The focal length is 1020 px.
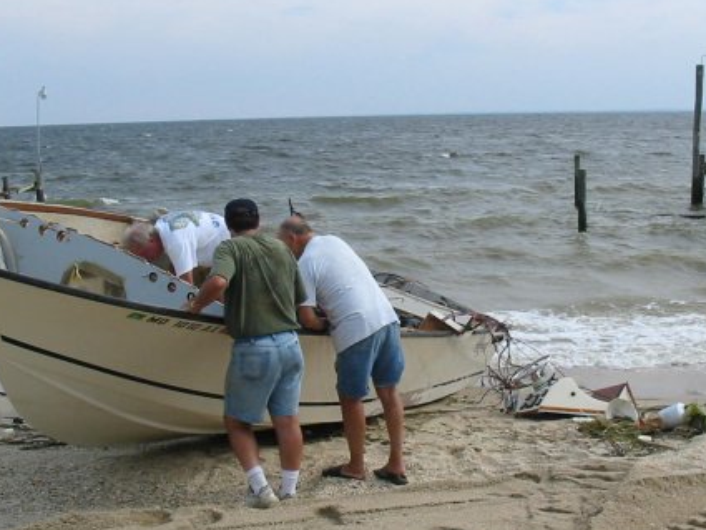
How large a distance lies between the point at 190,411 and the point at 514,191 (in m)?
27.1

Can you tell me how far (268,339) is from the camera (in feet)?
18.3

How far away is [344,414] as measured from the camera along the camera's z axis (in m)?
6.12

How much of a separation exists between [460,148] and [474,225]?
42406mm

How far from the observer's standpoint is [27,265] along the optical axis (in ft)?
24.3

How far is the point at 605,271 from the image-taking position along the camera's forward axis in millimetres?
17250

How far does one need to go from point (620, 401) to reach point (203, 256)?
3.42 m

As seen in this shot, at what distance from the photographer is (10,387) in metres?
6.47

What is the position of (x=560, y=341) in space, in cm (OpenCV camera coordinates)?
(246, 90, 1196)

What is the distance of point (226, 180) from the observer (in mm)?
42418

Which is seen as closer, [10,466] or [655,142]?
[10,466]

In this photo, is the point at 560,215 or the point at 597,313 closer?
the point at 597,313

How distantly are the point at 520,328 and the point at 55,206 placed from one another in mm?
6493

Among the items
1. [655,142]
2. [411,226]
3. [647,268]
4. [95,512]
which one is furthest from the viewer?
[655,142]

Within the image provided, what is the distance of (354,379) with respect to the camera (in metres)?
6.00

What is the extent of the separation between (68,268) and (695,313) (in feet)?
30.0

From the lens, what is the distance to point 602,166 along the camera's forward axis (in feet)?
151

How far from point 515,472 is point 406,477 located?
0.66 meters

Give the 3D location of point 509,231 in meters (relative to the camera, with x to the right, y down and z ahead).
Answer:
(3.58, -0.76, 23.26)

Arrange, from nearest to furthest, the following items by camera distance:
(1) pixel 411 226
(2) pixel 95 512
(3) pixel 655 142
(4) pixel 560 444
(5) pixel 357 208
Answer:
(2) pixel 95 512
(4) pixel 560 444
(1) pixel 411 226
(5) pixel 357 208
(3) pixel 655 142

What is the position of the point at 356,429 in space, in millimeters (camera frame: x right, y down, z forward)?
(20, 989, 6099)

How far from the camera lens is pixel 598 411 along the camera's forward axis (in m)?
7.91
